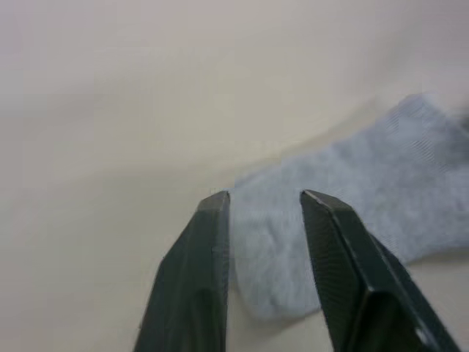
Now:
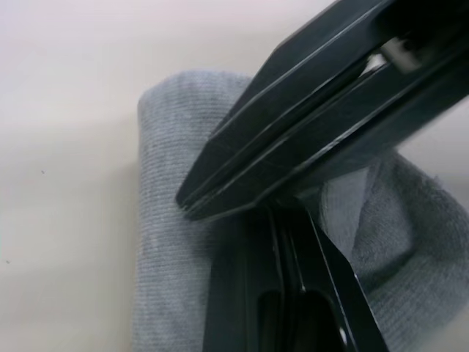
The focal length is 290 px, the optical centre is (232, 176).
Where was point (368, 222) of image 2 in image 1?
out of view
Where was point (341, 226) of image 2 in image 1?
out of view
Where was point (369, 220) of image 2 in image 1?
out of view
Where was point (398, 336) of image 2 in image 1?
out of view
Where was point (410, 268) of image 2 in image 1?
out of view
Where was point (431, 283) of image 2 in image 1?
out of view
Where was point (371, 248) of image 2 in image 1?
out of view
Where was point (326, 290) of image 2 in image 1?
on the gripper
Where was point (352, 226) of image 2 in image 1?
out of view
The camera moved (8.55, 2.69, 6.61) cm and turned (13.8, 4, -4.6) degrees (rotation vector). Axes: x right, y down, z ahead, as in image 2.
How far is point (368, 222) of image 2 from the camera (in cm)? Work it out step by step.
In image 1: out of view, so can't triangulate
Depth by eye ≈ 9.3 cm
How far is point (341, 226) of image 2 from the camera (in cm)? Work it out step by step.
In image 1: out of view, so can't triangulate
Depth by eye ≈ 8.3 cm
